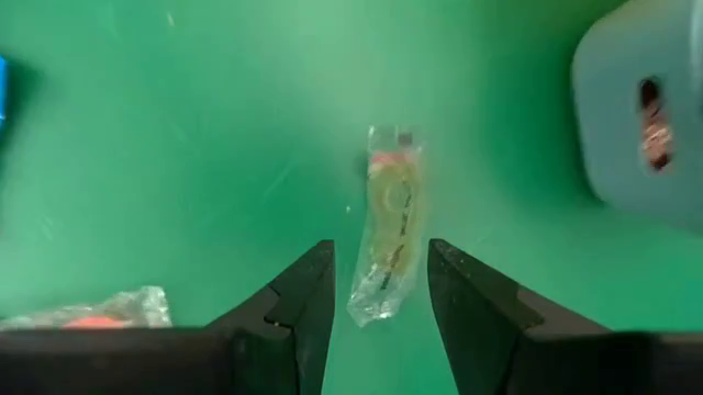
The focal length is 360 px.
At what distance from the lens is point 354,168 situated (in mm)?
149

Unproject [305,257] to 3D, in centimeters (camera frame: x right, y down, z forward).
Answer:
(-1.1, 1.5, 8.9)

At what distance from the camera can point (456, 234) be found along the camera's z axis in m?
0.16

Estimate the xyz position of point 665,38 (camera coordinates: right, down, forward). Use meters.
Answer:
(0.101, -0.051, 0.114)

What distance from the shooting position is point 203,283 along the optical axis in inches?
5.72

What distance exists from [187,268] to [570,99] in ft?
0.59

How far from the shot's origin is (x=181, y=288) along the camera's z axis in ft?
0.47

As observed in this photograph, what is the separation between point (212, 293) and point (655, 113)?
0.18 metres

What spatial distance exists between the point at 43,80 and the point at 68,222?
5.2cm

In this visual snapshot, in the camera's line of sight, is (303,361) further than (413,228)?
No

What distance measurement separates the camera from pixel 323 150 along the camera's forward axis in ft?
0.48

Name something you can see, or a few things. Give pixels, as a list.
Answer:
- clear-wrapped sweet [387,240]

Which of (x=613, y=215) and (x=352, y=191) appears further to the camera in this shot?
(x=613, y=215)

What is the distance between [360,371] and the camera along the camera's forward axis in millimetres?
161

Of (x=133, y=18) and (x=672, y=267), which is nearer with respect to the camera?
(x=133, y=18)

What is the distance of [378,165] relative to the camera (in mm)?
150

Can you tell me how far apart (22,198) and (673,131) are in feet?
0.74

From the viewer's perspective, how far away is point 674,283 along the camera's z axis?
7.13 inches
